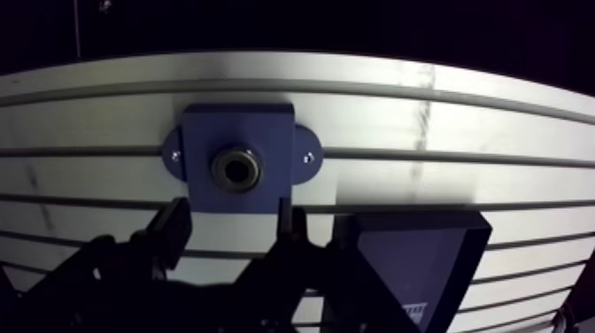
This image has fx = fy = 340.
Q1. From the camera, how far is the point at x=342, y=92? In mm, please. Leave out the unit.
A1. 238

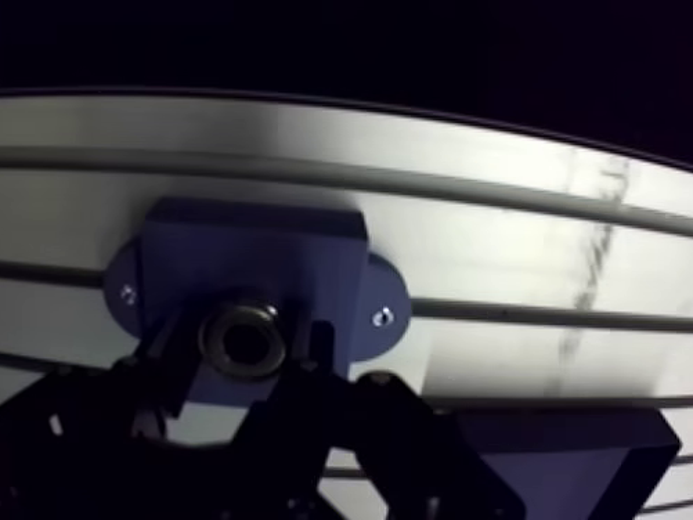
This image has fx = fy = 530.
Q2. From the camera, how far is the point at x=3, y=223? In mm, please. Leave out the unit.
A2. 184

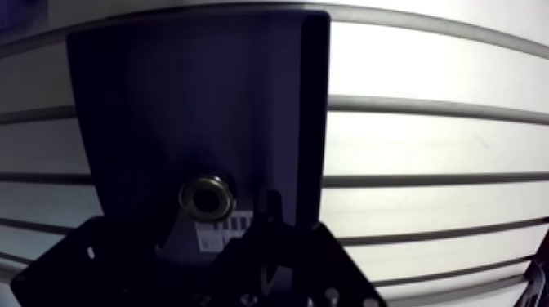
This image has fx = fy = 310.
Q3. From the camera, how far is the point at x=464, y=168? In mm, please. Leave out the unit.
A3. 187

